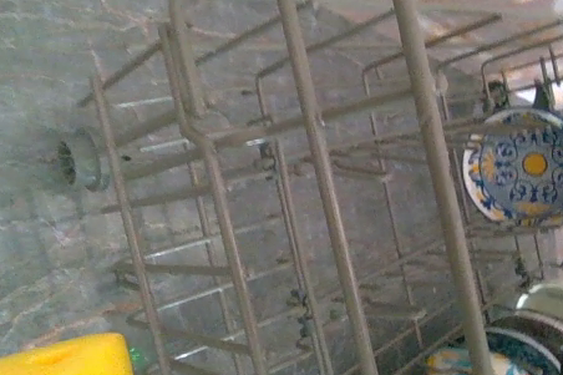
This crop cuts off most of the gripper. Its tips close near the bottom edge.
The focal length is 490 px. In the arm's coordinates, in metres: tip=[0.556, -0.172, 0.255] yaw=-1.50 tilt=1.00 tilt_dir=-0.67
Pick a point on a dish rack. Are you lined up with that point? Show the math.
Dish rack: pixel (289, 327)
Going straight down, the gripper lands at: (28, 312)
Offset right in the image ≈ 0.173 m
Offset up in the image ≈ -0.018 m
Image right, in the arm's axes = (cos(yaw), sin(yaw)) = (cos(-1.50), sin(-1.50)) = (0.071, -0.997)
Image up, in the arm's axes = (-sin(yaw), cos(yaw)) = (0.997, 0.071)
Move = offset right * image right + offset up * image up = 0.173 * (0.071, -0.997) + (-0.018) * (0.997, 0.071) = (-0.006, -0.174) m
Target = tip + move = (0.556, -0.172) + (-0.006, -0.174) = (0.550, -0.346) m
Distance to move = sqrt((-0.006)^2 + (-0.174)^2) = 0.174 m
Lined up (within 0.02 m)? 0.174 >= 0.02, so no
